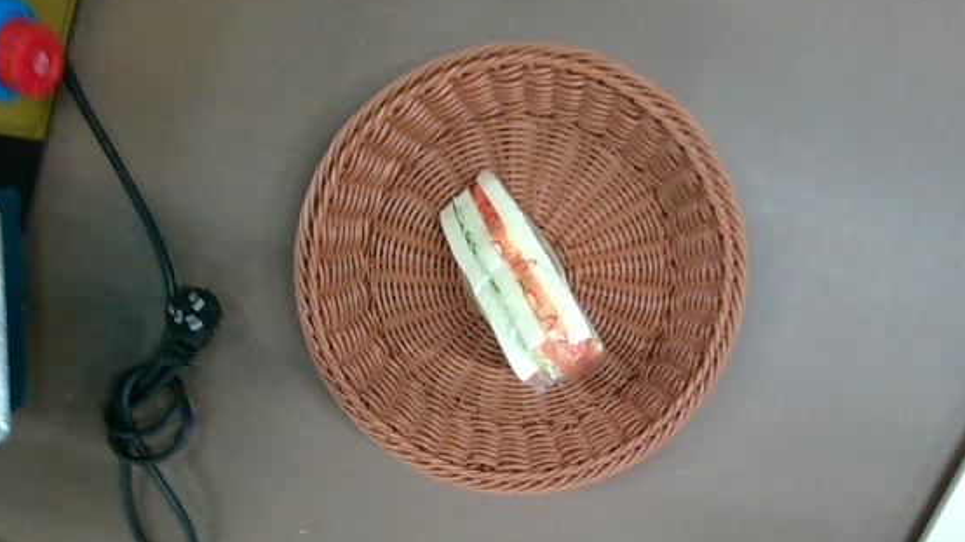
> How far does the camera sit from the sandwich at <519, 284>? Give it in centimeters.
39.7 centimeters.
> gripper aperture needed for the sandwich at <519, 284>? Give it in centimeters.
5.3 centimeters.
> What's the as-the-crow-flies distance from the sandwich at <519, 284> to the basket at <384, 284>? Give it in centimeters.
12.9 centimeters.
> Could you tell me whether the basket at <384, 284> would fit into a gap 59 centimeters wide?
Yes.
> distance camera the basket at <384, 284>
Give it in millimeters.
481 millimeters.
